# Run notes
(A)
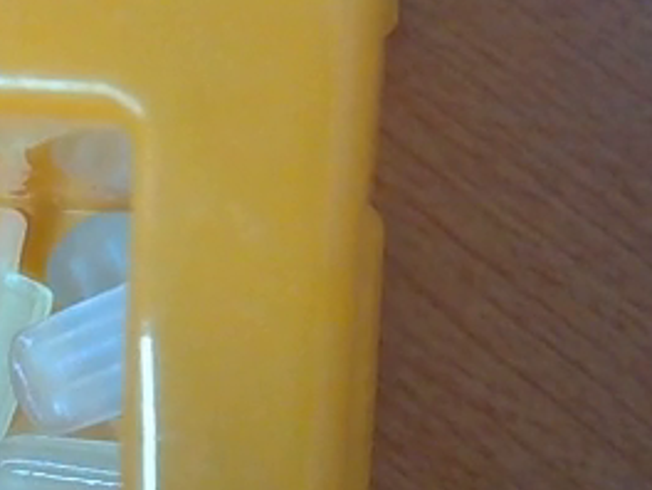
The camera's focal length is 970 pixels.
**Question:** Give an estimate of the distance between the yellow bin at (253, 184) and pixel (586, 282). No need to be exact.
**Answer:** 75 millimetres

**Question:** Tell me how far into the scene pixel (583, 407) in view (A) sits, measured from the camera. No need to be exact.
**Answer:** 113 millimetres

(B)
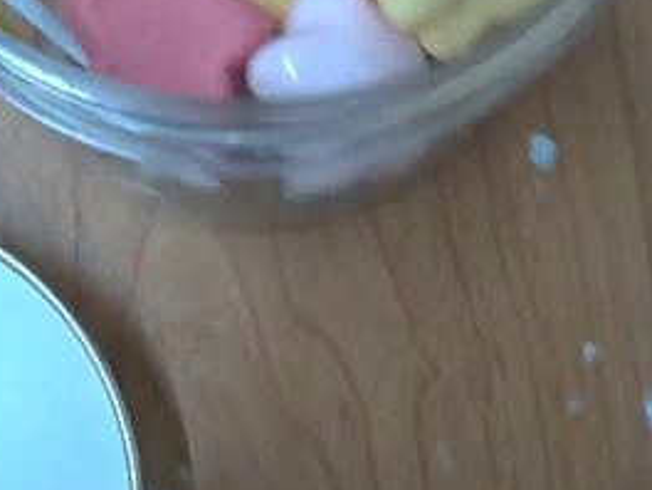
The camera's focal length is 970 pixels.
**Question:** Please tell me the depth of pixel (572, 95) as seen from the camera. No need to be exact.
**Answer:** 149 millimetres

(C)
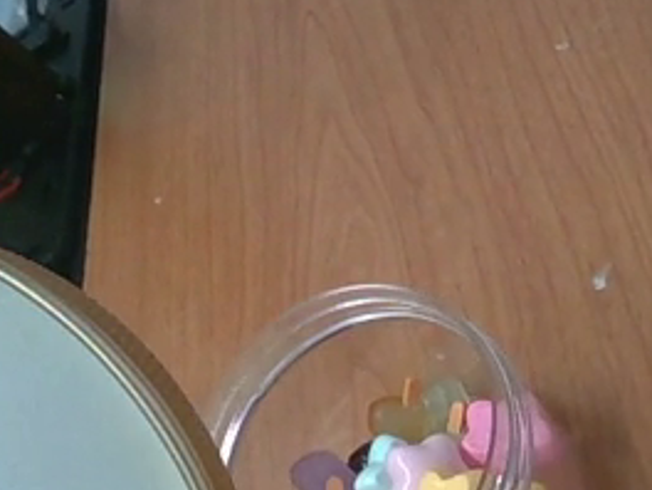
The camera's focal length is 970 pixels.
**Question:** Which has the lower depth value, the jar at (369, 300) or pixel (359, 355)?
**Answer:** the jar at (369, 300)

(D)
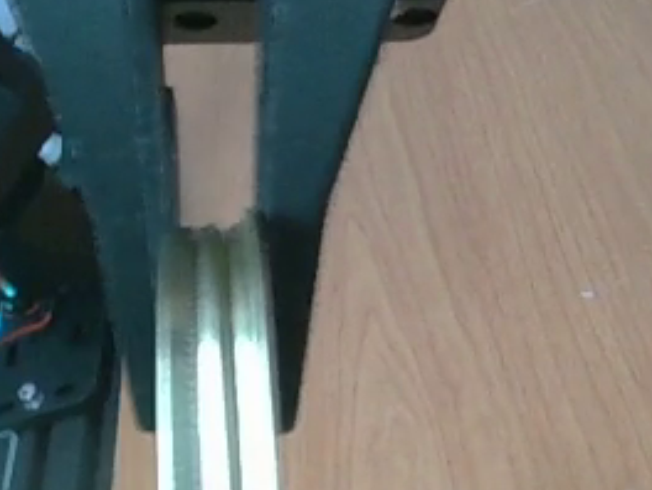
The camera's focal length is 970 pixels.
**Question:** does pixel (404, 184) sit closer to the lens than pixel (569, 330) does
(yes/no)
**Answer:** no

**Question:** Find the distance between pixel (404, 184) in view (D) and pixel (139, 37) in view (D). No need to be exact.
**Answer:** 351 millimetres

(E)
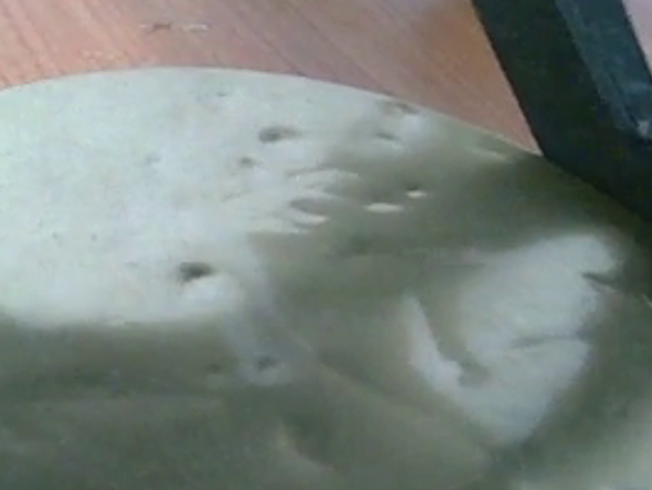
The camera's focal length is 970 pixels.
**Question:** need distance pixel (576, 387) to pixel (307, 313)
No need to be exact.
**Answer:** 21 millimetres

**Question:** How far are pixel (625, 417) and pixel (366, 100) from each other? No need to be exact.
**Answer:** 46 millimetres

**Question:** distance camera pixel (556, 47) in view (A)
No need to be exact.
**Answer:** 115 millimetres

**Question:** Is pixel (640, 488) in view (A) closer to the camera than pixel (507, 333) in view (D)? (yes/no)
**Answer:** yes

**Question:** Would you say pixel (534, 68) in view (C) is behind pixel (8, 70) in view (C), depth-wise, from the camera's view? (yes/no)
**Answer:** no

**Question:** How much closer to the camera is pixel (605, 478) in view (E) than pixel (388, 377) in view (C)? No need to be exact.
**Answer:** 230 millimetres

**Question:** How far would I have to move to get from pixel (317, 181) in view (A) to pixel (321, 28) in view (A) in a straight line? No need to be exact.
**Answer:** 7 millimetres

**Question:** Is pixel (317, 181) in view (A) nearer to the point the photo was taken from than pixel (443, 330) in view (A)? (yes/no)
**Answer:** yes

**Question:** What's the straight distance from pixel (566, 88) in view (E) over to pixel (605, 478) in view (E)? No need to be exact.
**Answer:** 46 millimetres

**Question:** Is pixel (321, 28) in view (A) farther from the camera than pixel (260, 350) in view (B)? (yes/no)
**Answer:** no

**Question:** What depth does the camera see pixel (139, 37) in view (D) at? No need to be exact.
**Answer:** 126 millimetres

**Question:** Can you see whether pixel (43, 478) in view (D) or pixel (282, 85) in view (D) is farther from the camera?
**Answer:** pixel (43, 478) in view (D)

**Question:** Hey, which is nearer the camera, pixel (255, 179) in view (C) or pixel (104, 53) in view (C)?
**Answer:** pixel (255, 179) in view (C)

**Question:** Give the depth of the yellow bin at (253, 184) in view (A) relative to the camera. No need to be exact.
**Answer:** 47 millimetres

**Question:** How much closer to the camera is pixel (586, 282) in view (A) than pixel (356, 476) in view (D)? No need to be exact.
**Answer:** 260 millimetres

